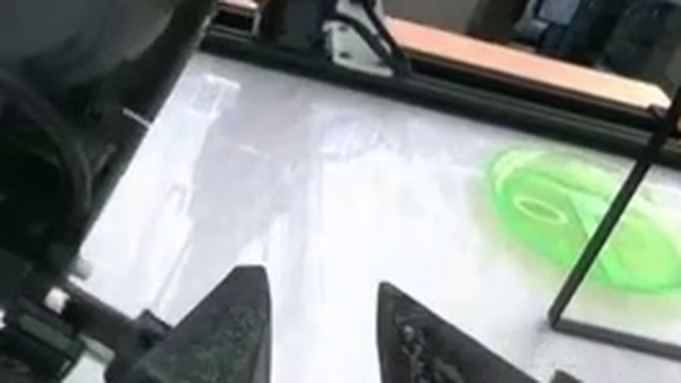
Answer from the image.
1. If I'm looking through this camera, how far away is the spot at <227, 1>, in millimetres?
671
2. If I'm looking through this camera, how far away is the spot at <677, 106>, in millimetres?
398
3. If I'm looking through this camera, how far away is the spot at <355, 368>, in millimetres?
397
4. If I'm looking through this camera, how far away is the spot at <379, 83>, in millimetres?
636
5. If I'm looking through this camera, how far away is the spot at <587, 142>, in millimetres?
668
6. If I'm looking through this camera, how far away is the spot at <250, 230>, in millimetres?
456
